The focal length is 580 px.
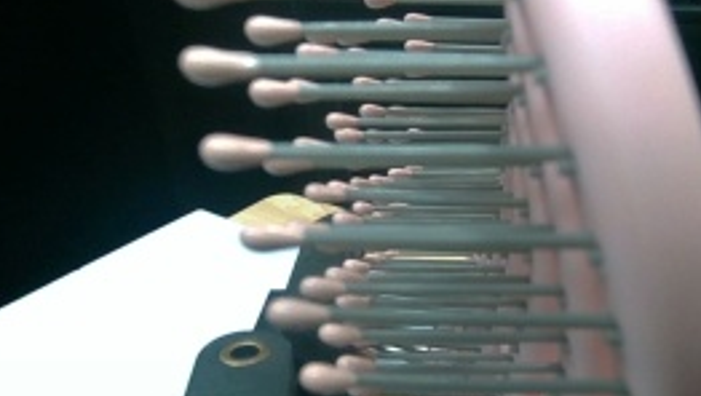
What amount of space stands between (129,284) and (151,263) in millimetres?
32

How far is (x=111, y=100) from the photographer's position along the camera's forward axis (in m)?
1.099

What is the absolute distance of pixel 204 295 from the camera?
442 millimetres

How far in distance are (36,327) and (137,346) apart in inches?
3.44

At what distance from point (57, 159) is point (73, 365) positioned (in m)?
0.756

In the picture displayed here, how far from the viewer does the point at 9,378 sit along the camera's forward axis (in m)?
0.380

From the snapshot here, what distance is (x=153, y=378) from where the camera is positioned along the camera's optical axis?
364 mm

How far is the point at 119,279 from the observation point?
18.67 inches

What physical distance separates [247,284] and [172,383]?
0.349 ft

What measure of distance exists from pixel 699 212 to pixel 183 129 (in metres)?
1.247

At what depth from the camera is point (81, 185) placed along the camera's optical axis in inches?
42.70

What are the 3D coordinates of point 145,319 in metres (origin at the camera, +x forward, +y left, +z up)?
(0.421, 0.144, -0.087)

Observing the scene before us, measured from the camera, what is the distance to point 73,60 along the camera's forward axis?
1.032m

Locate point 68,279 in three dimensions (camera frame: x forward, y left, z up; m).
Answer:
(0.482, 0.226, -0.066)

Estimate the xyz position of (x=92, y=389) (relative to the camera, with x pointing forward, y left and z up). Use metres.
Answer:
(0.362, 0.157, -0.117)

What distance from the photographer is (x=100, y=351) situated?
1.292 feet

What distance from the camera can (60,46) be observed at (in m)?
1.009

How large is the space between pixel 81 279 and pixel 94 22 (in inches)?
27.86
